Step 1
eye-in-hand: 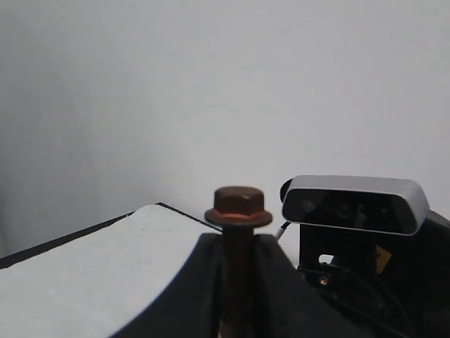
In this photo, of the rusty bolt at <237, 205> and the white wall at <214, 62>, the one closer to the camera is the rusty bolt.
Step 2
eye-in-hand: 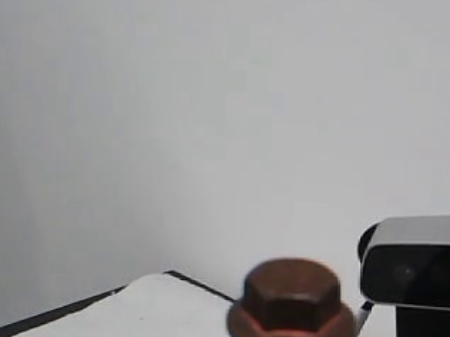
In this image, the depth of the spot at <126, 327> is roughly 74.2 cm.
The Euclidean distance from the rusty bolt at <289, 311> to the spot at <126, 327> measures 66.4 cm.
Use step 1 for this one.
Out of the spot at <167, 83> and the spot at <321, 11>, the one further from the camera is the spot at <167, 83>.
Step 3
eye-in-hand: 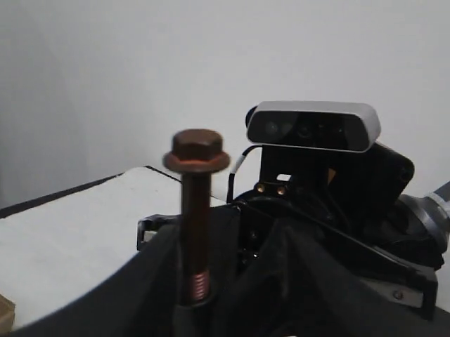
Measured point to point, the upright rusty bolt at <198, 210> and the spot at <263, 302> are 4.3 cm apart.
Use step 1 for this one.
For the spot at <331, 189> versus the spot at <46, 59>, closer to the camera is the spot at <331, 189>.
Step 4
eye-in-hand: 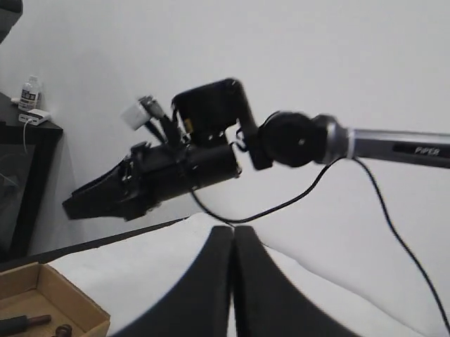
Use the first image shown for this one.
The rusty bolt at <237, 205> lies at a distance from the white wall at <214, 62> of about 70.1 cm.
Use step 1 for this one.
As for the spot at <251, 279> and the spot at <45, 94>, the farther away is the spot at <45, 94>.
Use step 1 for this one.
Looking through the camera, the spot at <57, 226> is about 109.6 cm away.
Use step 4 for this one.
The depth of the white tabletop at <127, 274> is 61.2 cm.
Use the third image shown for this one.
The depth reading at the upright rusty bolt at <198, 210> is 11.4 cm.
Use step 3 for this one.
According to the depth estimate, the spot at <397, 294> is 16.1 cm from the camera.
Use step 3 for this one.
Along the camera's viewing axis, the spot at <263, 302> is 12.5 cm out.
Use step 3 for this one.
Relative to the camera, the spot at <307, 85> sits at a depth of 68.7 cm.
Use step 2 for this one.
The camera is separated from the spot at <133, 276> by 95.1 cm.
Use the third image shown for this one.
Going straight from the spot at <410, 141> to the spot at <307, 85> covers 21.3 cm.
